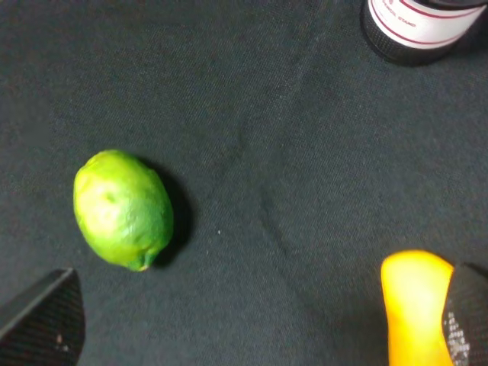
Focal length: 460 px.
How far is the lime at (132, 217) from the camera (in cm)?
31.1
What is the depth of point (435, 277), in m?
0.29
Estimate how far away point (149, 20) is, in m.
0.38
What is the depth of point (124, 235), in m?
0.30
